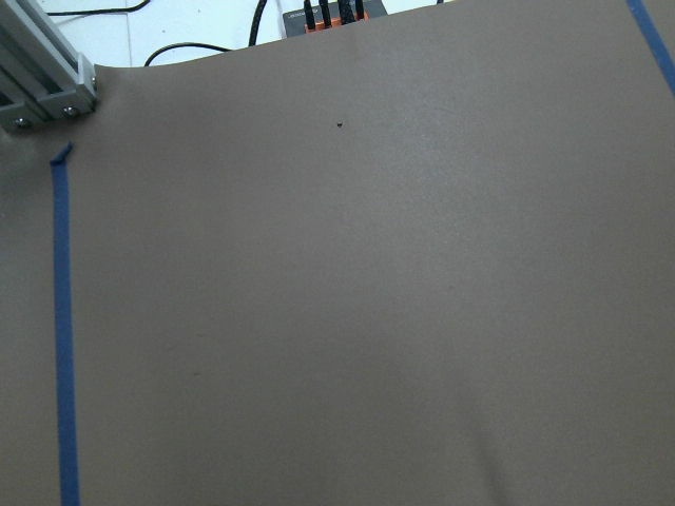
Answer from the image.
> What depth does the camera see the spot at pixel (336, 286) at? In inches, please. Round it. Number only.
11
> Work out whether the spot at pixel (85, 66) or the spot at pixel (284, 441) is the more distant one.
spot at pixel (85, 66)
> How far from the camera would you say the spot at pixel (237, 361) is? In inches, please. Round it. Number only.
11
> Depth reading at the spot at pixel (338, 285)? In inches, please. Round it. Number only.
11
> How far would I have to move to get from the spot at pixel (284, 441) to the spot at pixel (338, 285) in a straight line? In inches, please. Round it. Number only.
4
> Please verify whether the lens is less than 8 inches from the spot at pixel (459, 302).
No
